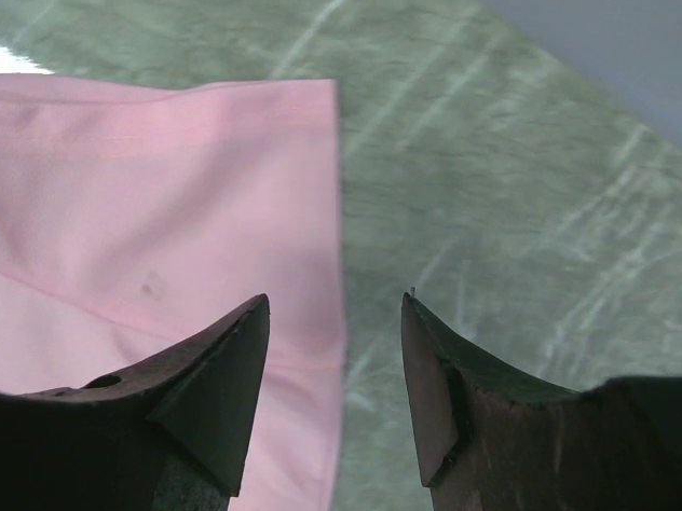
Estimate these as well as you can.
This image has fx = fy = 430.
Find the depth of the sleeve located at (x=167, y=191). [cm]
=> I'd say 17.2 centimeters.
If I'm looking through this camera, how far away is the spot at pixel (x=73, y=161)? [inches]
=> Close to 6.3 inches.
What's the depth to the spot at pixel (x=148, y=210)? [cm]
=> I'd say 17.2 centimeters.
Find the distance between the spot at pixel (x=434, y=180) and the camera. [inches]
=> About 7.9 inches.
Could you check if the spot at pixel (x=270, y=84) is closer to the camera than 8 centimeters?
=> No.
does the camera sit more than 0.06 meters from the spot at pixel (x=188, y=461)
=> Yes.
